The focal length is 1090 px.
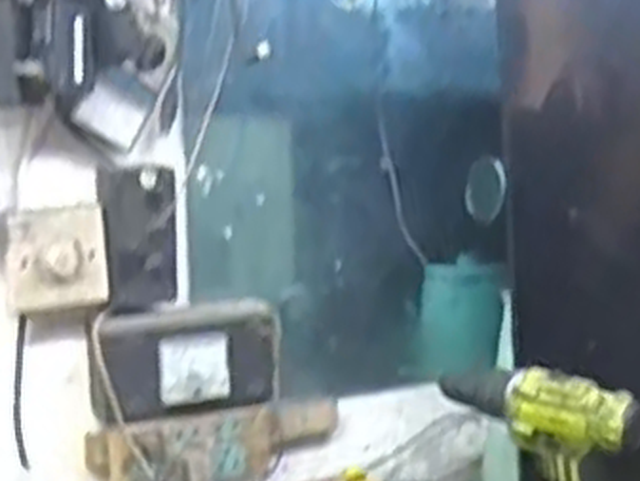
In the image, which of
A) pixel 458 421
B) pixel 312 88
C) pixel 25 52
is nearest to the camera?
pixel 25 52

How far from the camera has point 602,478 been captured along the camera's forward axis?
0.99m

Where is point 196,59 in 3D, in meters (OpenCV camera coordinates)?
(-0.116, -0.169, 1.030)

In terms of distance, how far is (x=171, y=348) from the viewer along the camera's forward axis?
102.4 centimetres

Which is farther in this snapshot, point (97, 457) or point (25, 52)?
point (97, 457)

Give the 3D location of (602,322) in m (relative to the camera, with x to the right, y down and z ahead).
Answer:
(0.284, 0.082, 1.096)

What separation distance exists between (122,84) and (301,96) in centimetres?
21.3

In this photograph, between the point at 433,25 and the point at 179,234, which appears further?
the point at 433,25

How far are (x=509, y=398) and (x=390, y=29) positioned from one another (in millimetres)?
421

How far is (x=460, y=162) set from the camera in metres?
1.30

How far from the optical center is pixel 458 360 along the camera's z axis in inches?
50.43

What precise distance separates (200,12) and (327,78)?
0.18 metres

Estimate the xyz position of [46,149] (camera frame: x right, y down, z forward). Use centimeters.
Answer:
(-25.7, -8.5, 102.6)

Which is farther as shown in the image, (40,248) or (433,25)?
(433,25)

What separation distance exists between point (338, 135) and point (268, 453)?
13.27 inches

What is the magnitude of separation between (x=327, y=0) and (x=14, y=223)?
393mm

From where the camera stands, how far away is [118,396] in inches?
39.77

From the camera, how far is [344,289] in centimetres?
119.1

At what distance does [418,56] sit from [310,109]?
0.14m

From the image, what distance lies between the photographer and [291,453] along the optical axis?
3.866 feet

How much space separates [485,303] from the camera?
50.94 inches

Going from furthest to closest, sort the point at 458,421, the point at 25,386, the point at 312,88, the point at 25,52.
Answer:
the point at 458,421, the point at 312,88, the point at 25,386, the point at 25,52

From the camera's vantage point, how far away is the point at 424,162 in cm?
124.5
